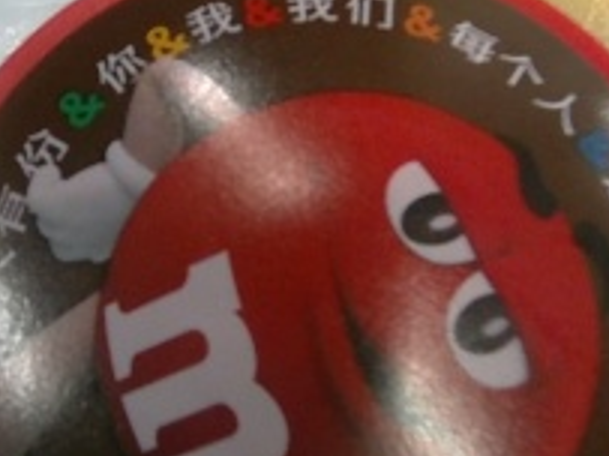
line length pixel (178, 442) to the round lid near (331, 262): 0.9 inches
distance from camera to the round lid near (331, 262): 2.6 inches
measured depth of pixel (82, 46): 2.5 inches
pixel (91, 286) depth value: 2.4 inches
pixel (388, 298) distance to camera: 2.6 inches
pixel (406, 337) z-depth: 2.6 inches
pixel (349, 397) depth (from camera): 2.5 inches
